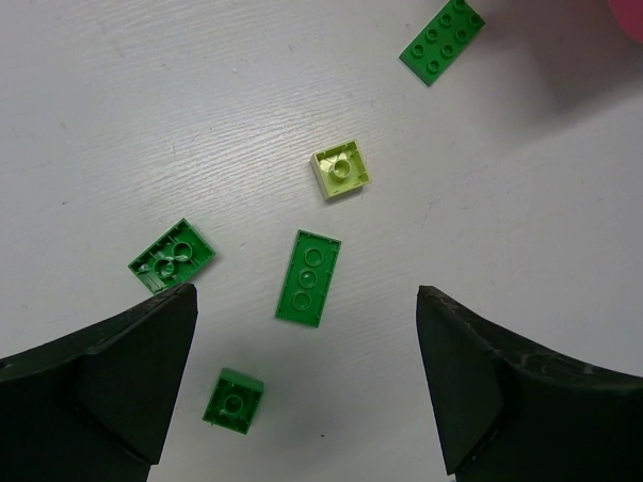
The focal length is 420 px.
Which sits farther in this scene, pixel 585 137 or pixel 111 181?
pixel 585 137

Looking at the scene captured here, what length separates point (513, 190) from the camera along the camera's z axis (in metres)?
0.329

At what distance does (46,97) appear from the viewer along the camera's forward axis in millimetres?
281

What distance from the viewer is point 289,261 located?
0.958ft

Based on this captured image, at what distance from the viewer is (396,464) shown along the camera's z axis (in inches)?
12.41

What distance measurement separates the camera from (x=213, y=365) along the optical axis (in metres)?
0.296

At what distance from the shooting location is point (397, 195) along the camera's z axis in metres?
0.315

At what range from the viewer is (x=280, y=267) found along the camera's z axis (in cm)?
30.3

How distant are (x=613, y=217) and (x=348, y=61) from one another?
0.249 meters

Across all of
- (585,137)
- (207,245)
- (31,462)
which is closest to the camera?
(31,462)

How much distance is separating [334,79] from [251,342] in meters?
0.201

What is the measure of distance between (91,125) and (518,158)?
31.7 centimetres

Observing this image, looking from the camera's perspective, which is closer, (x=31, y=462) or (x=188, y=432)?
(x=31, y=462)

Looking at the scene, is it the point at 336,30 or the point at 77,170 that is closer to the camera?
the point at 77,170

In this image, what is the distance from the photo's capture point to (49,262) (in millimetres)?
281

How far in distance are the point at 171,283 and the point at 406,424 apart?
20.4 cm

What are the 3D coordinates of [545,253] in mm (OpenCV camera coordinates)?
(179, 10, 333)

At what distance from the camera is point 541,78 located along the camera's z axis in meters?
0.332

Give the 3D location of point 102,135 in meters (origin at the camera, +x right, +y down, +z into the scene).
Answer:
(-0.150, -0.072, 0.286)

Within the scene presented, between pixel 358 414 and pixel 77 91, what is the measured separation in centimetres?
30.4

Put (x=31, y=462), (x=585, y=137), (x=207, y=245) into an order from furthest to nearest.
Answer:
(x=585, y=137), (x=207, y=245), (x=31, y=462)

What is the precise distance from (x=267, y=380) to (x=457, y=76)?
10.63 inches

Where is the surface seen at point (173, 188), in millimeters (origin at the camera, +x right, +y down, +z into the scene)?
(-104, -37, 292)
